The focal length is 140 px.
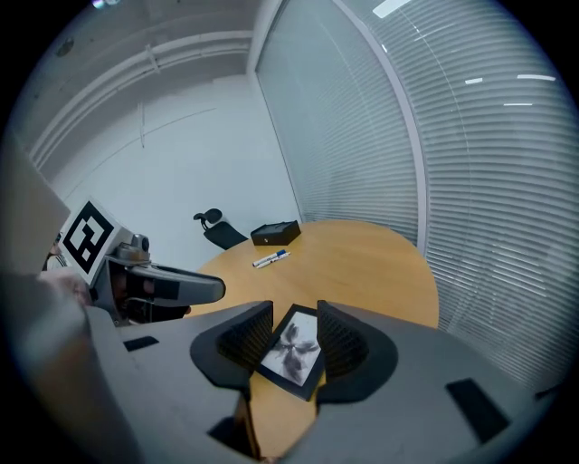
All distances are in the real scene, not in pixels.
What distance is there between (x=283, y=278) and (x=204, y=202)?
1.416 m

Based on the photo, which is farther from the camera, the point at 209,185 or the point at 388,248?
the point at 209,185

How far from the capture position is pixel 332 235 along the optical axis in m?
0.644

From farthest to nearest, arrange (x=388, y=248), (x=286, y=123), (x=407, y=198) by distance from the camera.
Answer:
(x=286, y=123) → (x=407, y=198) → (x=388, y=248)

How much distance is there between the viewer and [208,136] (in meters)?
1.227

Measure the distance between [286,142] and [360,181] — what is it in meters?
0.882

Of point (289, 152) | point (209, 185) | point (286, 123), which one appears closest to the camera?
point (286, 123)

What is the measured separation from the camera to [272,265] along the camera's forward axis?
20.95 inches

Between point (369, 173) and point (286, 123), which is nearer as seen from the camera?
point (369, 173)

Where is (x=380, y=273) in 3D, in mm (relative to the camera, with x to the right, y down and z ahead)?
(236, 110, 314)

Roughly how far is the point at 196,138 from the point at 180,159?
306 millimetres

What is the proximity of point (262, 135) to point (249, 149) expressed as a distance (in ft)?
0.772

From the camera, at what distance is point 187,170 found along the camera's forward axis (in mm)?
1236

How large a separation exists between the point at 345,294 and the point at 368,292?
5.5 cm

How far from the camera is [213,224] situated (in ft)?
4.461

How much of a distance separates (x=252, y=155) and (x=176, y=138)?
0.942m

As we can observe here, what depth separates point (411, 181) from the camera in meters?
0.430

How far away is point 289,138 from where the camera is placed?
109.4 centimetres

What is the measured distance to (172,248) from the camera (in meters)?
1.320

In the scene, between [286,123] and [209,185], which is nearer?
[286,123]

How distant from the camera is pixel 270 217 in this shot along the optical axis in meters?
1.638

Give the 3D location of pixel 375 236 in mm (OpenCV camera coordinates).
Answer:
(343, 22, 498)

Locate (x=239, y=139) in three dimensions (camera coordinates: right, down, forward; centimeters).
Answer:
(-58.6, -105.4, 133.6)
